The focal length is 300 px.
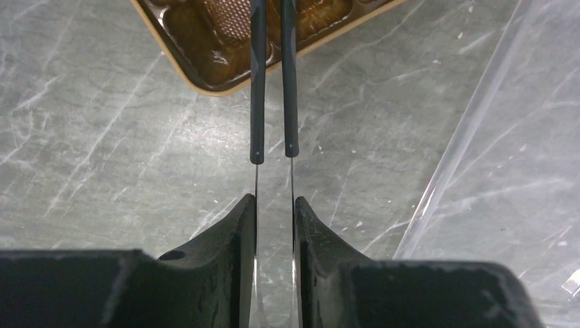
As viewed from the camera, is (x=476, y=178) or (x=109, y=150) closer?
(x=109, y=150)

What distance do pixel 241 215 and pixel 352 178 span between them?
0.149 m

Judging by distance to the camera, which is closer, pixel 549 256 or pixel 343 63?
pixel 343 63

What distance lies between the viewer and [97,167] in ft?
0.744

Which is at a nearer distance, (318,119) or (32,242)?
(318,119)

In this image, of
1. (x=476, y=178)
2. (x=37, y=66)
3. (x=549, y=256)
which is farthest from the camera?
(x=549, y=256)

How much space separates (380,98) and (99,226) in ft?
0.832

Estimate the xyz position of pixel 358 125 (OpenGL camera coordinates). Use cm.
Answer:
(5.1, 3.0, -22.0)

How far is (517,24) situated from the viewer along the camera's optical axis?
0.193 meters

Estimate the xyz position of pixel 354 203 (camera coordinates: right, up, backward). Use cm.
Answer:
(5.6, -3.2, -25.2)

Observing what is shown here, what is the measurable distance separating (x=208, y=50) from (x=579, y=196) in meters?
0.330

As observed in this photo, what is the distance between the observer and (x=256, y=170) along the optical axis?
0.758ft

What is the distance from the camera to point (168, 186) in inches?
9.33

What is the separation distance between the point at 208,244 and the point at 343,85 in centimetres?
15.7

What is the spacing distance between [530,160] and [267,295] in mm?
267

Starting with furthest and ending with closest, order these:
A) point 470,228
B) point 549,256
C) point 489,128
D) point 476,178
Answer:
point 549,256, point 470,228, point 476,178, point 489,128

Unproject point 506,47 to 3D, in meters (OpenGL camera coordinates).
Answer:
(0.148, 0.081, -0.199)

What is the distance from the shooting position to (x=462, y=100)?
214 mm

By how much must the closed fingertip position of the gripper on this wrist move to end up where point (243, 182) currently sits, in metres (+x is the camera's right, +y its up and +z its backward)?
(-0.031, 0.004, -0.089)

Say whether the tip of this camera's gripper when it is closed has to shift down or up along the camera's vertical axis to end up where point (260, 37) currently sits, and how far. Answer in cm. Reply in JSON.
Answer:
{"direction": "up", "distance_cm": 6.7}

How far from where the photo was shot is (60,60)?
0.191 meters

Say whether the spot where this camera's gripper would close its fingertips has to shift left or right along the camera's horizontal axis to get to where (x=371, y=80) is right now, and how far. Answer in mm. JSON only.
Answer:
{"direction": "right", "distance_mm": 63}

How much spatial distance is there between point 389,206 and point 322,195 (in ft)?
0.199

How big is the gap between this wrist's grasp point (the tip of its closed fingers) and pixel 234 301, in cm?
7.0

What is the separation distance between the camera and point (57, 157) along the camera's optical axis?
22.2cm

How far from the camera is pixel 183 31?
0.494 feet

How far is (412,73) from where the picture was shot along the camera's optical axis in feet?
0.671
